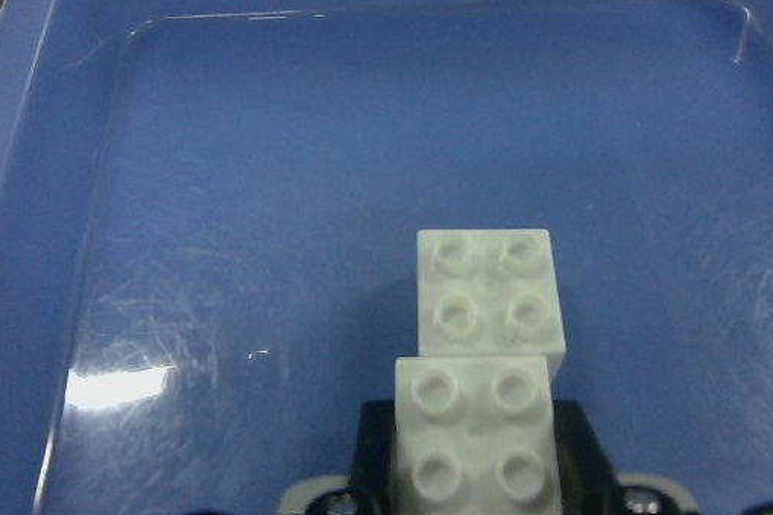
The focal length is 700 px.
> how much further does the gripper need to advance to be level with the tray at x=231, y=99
Something like 6.8 cm.
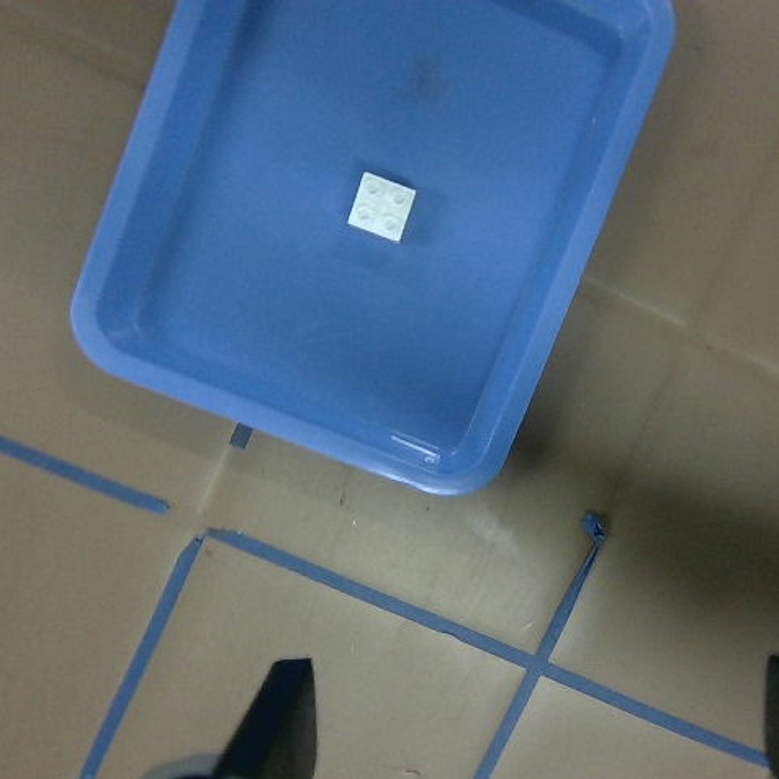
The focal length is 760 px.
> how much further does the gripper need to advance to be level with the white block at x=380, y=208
Something like 32.2 cm.
